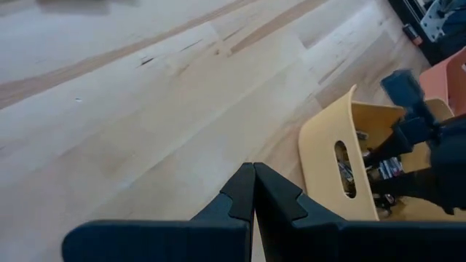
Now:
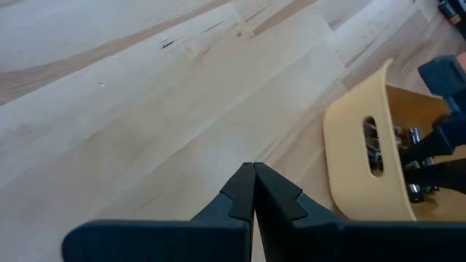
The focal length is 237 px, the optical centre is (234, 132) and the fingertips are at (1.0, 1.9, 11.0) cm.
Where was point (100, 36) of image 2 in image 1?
[80, 52]
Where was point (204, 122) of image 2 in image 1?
[183, 136]
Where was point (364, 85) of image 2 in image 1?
[334, 106]
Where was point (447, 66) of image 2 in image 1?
[405, 80]
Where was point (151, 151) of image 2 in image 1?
[129, 165]
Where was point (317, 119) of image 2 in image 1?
[292, 133]
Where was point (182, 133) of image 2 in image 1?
[161, 147]
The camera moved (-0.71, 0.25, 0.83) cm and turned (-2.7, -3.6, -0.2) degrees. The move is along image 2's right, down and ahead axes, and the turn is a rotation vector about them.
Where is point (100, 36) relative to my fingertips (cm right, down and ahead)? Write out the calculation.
Same point in image 1: (80, 52)
Lens distortion: small
Without the rotation = (80, 52) rotated by (2.7, 3.6, 0.2) degrees = (98, 42)
Shift in y = 42 - 36 = 6 px, too small to triangulate
Depth ≈ 17.7 cm
Right of the camera ≈ -10.2 cm
Down from the camera ≈ -7.3 cm
Offset = (right, down, depth) - fingertips = (-10.2, -7.3, 17.7) - (1.0, 1.9, 11.0) = (-11.2, -9.2, 6.7) cm
Between the fingers? no
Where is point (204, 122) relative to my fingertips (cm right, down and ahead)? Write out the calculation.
Same point in image 1: (183, 136)
Lens distortion: small
Without the rotation = (183, 136) rotated by (2.7, 3.6, 0.2) degrees = (198, 125)
Shift in x = 198 - 204 = -6 px, too small to triangulate
Depth ≈ 19.5 cm
Right of the camera = (x - centre x) · depth / focal length = (204 - 234) · 19.5 / 237 = -2.5 cm
Down from the camera = (y - centre y) · depth / focal length = (122 - 132) · 19.5 / 237 = -0.8 cm
Offset = (right, down, depth) - fingertips = (-2.5, -0.8, 19.5) - (1.0, 1.9, 11.0) = (-3.5, -2.7, 8.5) cm
Between the fingers? no
